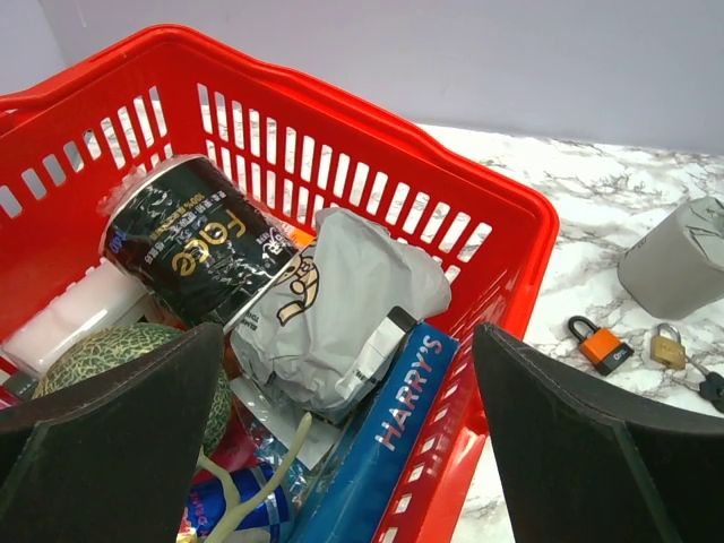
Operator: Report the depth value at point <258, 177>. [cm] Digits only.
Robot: 41.0
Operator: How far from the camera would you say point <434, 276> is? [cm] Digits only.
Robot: 29.1
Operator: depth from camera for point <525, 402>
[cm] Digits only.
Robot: 10.2
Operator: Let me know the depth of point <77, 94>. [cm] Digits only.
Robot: 27.6
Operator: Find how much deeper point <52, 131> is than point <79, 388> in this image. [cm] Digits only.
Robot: 18.1
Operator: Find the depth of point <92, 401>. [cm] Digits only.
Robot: 8.3
